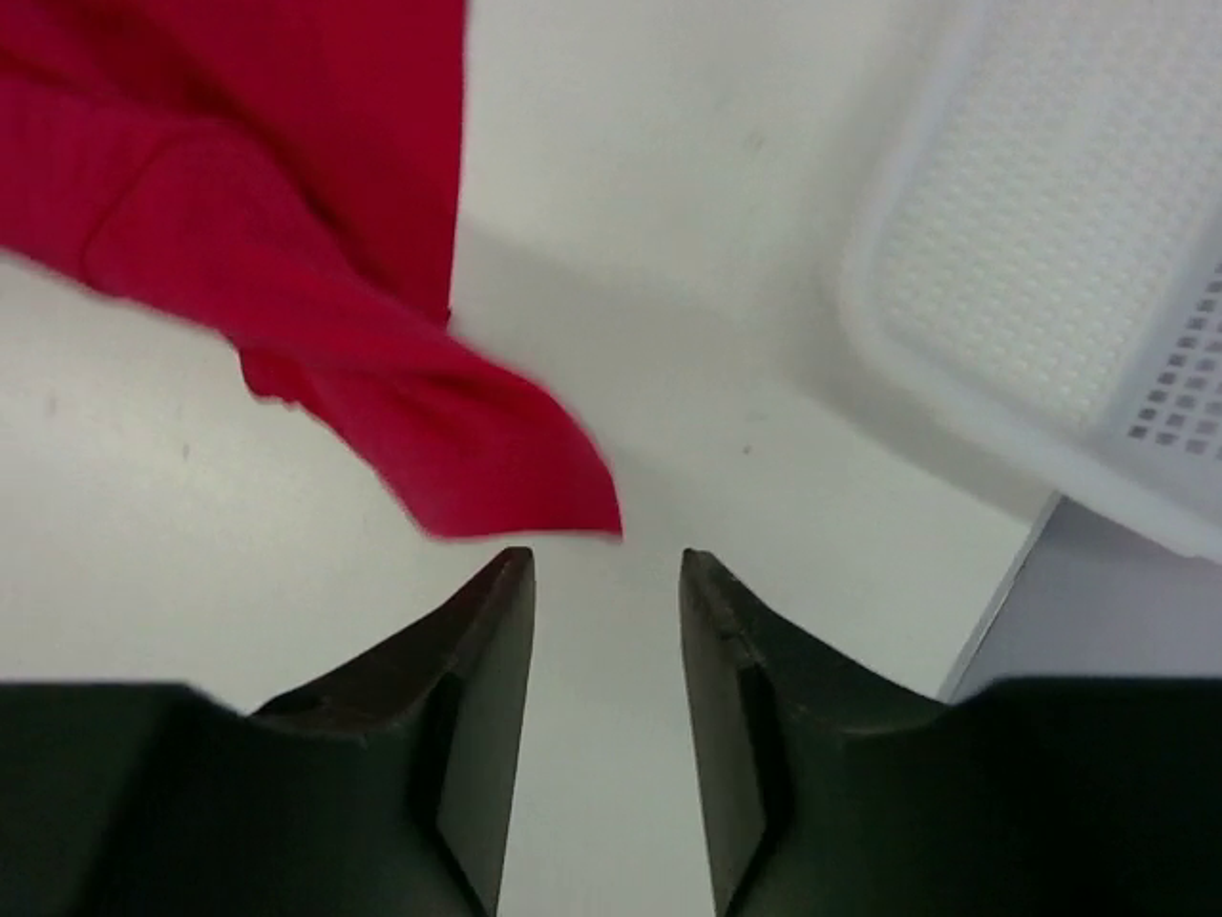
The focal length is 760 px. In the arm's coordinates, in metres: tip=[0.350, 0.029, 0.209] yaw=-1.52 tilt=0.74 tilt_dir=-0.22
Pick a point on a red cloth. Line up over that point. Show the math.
Red cloth: pixel (231, 163)
Going straight down, the gripper lands at: (512, 441)
Error right in the image ≈ -0.104 m
Error up in the image ≈ 0.110 m
Image right, in the arm's axes = (cos(yaw), sin(yaw)) = (cos(-1.52), sin(-1.52)) = (0.051, -0.999)
Image up, in the arm's axes = (-sin(yaw), cos(yaw)) = (0.999, 0.051)
Move = error right × image right + error up × image up = -0.104 × (0.051, -0.999) + 0.110 × (0.999, 0.051) = (0.105, 0.110) m
New position = tip + move = (0.350, 0.029) + (0.105, 0.110) = (0.455, 0.139) m
Length of the move = √(0.105² + 0.110²) = 0.152 m
Lined up to begin with (within 0.02 m)? 0.152 ≥ 0.02, so no
